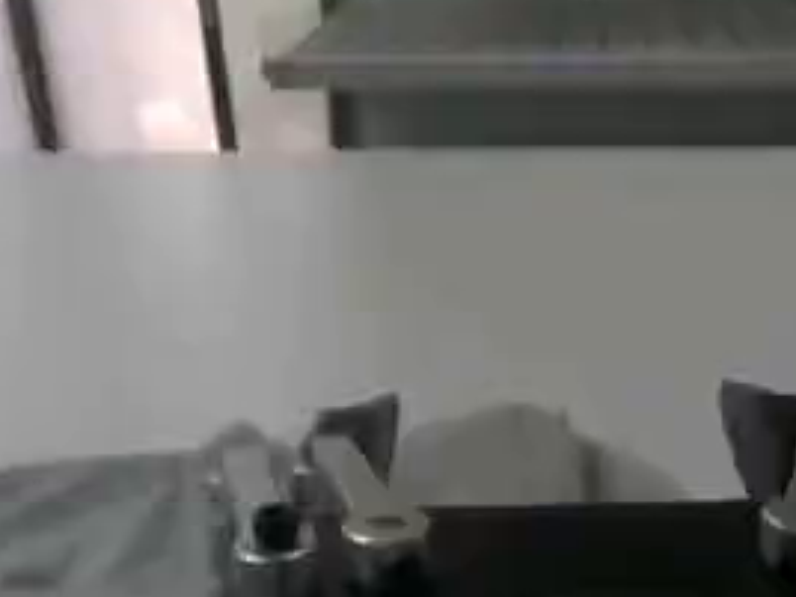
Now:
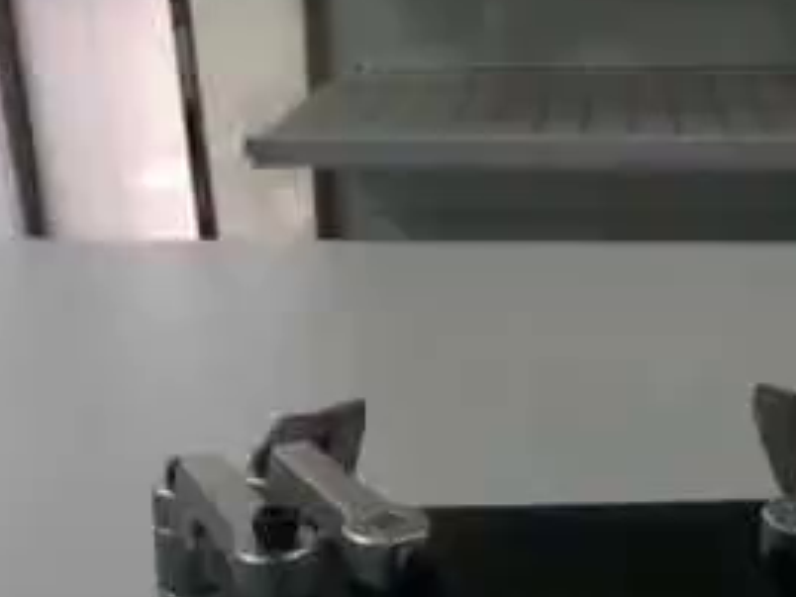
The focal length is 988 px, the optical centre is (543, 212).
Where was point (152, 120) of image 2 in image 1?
[164, 48]
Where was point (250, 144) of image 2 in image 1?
[268, 66]
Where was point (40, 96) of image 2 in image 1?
[50, 25]
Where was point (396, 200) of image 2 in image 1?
[411, 125]
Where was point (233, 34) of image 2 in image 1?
out of view
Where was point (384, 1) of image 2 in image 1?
out of view
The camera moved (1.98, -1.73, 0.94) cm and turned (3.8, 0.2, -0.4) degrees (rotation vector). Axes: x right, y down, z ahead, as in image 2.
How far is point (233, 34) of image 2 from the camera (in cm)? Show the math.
In image 1: out of view, so can't triangulate
Estimated depth ≈ 164.1 cm
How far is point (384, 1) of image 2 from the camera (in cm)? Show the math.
In image 1: out of view, so can't triangulate
Estimated depth ≈ 152.4 cm
